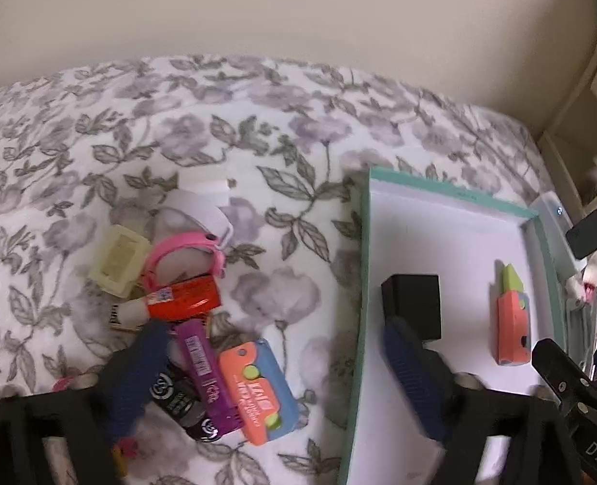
### Range to the surface at (139, 192)? (Unit: cm) Return JSON.
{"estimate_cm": 25.6}

### Range to the surface at (106, 98)? (Unit: cm) Return JSON.
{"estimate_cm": 32.5}

### Range to the surface at (139, 290)? (Unit: cm) Return JSON.
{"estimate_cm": 20.6}

### Range to the surface at (338, 255)? (Unit: cm) Return JSON.
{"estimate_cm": 24.8}

### Range to the surface at (239, 472)? (Unit: cm) Return JSON.
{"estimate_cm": 16.0}

